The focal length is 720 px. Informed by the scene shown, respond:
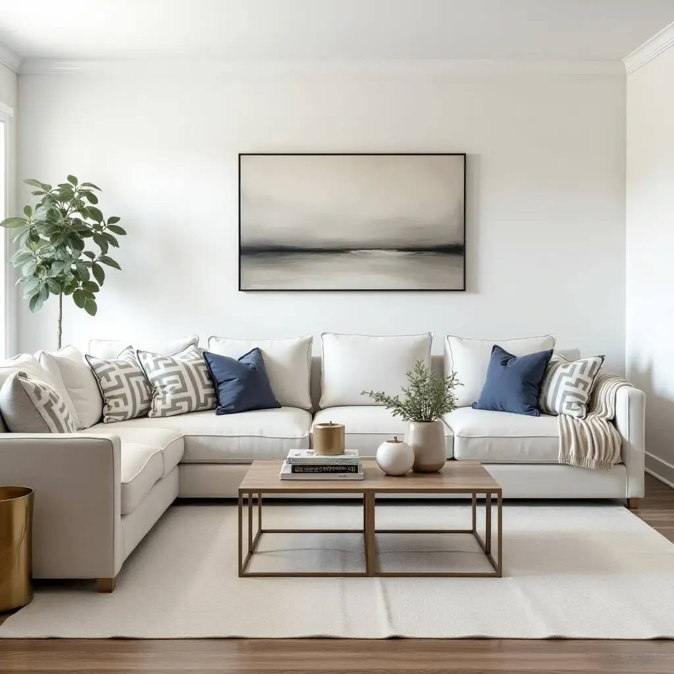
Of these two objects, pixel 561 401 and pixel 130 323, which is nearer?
pixel 561 401

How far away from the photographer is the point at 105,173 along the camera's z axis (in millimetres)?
5055

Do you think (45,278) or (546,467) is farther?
(45,278)

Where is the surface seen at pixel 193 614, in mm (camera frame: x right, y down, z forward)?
(-500, 968, 2518)

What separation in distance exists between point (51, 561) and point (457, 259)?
11.0 ft

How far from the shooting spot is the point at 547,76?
504cm

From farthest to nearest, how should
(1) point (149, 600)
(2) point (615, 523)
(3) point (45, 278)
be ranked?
(3) point (45, 278) → (2) point (615, 523) → (1) point (149, 600)

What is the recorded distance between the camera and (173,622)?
8.04ft

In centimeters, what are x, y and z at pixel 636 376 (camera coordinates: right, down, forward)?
(206, 27, 496)

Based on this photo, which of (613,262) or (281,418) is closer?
(281,418)

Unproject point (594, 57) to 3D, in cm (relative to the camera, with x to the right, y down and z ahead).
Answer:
(176, -191, 493)

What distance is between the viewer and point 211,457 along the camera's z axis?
3.92 m

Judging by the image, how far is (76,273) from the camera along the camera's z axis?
4637mm

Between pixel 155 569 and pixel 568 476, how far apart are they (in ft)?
7.18

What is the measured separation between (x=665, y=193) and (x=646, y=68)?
0.94 metres

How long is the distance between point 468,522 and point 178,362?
75.3 inches

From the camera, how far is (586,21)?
169 inches

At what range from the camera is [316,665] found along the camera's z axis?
2162 mm

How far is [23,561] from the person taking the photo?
2.55 metres

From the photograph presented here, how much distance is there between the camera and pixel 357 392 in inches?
178

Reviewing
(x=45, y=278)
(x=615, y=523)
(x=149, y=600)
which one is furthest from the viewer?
(x=45, y=278)

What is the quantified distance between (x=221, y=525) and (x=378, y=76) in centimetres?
323

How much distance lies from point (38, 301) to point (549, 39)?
3.67 m
